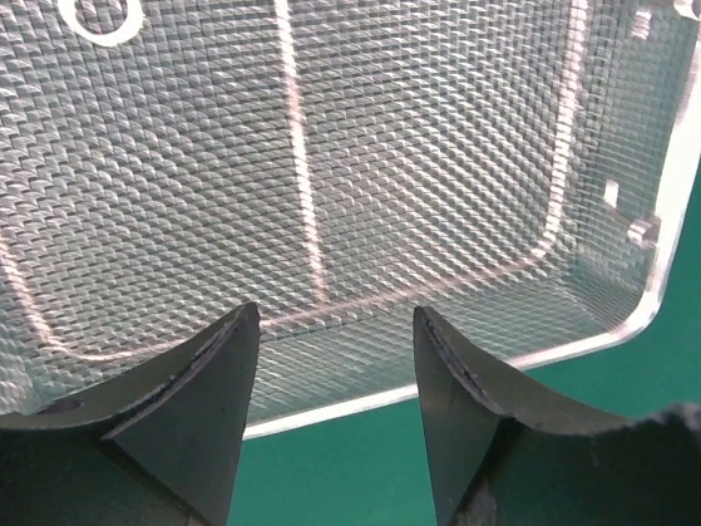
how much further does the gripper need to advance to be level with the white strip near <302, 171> 11.8 centimetres
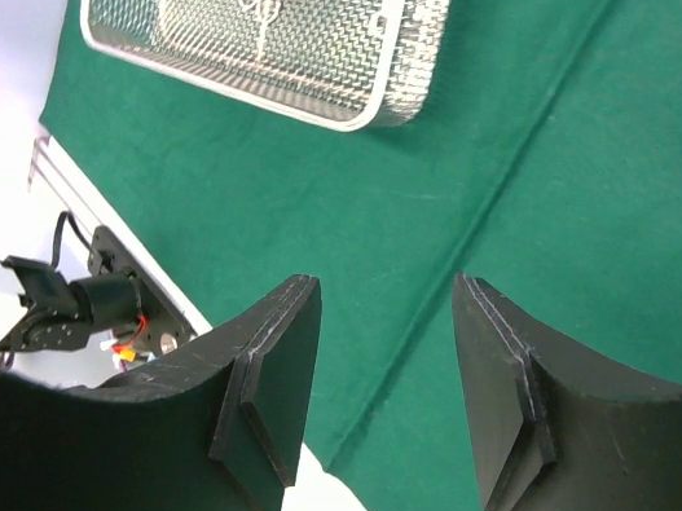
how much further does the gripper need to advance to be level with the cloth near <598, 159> 12.8 centimetres
